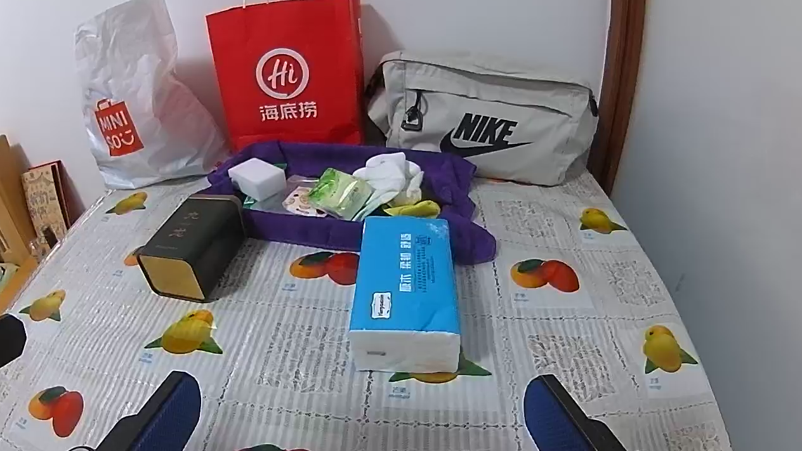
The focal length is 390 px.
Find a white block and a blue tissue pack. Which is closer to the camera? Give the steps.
White block: at (257, 177), depth: about 51.7 cm
Blue tissue pack: at (405, 324), depth: about 29.6 cm
Comparison: 29.6 < 51.7
Answer: blue tissue pack
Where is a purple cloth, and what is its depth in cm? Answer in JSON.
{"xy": [448, 172], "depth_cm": 52.8}
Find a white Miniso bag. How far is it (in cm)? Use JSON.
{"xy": [151, 132], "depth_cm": 52.5}
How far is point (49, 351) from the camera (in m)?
0.34
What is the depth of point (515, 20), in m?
0.57
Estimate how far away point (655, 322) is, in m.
0.34
